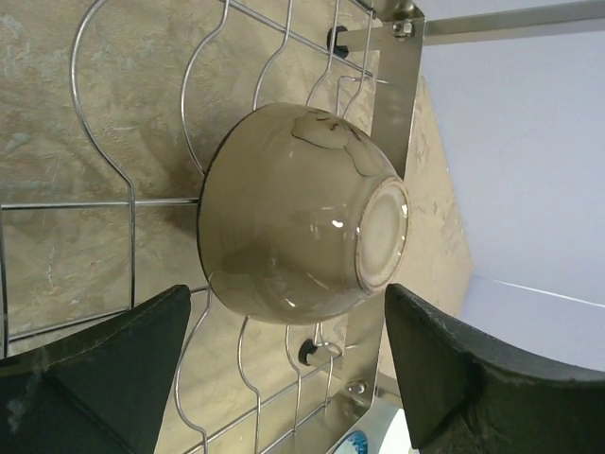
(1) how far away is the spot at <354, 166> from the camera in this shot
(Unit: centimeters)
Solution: approx. 14.7 centimeters
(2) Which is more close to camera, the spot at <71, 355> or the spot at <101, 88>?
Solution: the spot at <71, 355>
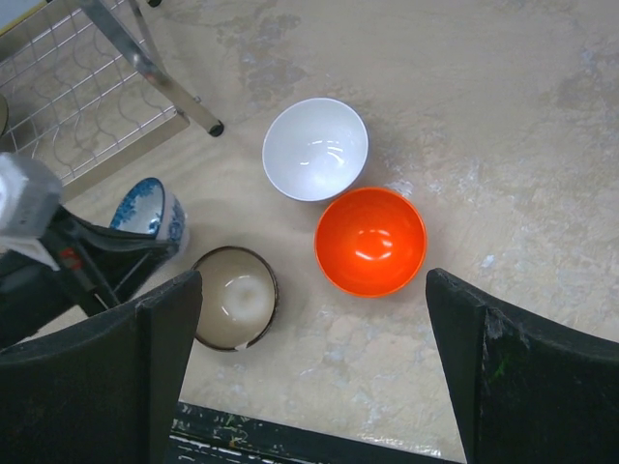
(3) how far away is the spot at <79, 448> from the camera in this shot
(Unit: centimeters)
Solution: approx. 7.7 centimeters
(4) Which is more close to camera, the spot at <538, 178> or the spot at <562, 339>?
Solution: the spot at <562, 339>
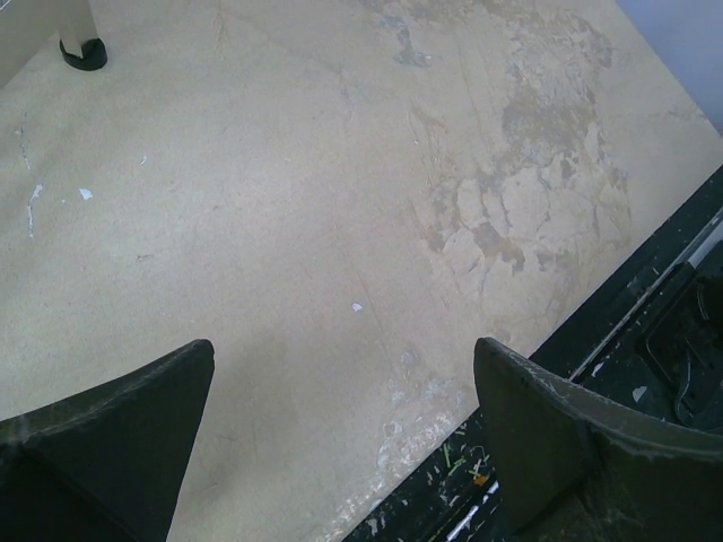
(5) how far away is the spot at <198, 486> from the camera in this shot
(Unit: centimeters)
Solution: approx. 21.2 centimeters
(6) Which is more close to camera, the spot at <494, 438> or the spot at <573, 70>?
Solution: the spot at <494, 438>
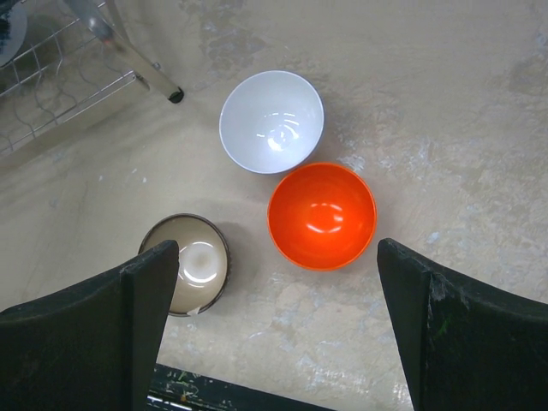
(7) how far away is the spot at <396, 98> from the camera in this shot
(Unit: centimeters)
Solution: approx. 40.4 centimeters
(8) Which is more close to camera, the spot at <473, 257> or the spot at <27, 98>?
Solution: the spot at <473, 257>
